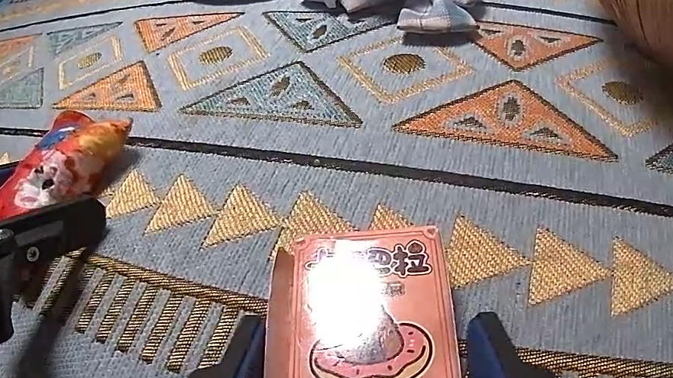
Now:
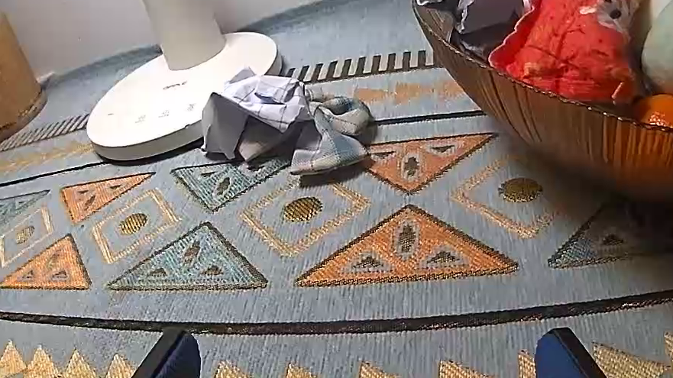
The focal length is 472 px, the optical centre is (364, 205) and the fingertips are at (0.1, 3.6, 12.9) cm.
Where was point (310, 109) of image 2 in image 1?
out of view
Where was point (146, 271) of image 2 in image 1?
[226, 99]
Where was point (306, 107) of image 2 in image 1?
out of view
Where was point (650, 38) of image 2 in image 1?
out of view
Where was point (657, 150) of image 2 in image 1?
out of view
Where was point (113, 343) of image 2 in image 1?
[179, 163]
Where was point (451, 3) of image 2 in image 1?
out of view
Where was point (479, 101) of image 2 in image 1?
out of view
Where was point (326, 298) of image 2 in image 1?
[424, 147]
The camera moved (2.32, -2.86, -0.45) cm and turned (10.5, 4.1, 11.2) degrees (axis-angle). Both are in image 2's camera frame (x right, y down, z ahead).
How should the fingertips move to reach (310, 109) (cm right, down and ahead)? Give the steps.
Match in image 1: out of view, so can't triangulate
Estimated depth ≈ 24.6 cm
Right of the camera ≈ -2.8 cm
Down from the camera ≈ -5.2 cm
Offset = (right, down, depth) − fingertips = (-2.8, -5.2, 24.6) − (0.1, 3.6, 12.9) = (-2.9, -8.8, 11.7) cm
Would the fingertips close on that exact spot? no
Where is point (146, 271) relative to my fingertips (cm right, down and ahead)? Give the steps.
Match in image 1: (226, 99)
Lens distortion: too large to triangulate
Estimated depth ≈ 20.9 cm
Right of the camera ≈ -10.5 cm
Down from the camera ≈ 3.2 cm
Offset = (right, down, depth) − fingertips = (-10.5, 3.2, 20.9) − (0.1, 3.6, 12.9) = (-10.6, -0.4, 8.0) cm
Would the fingertips close on that exact spot? no
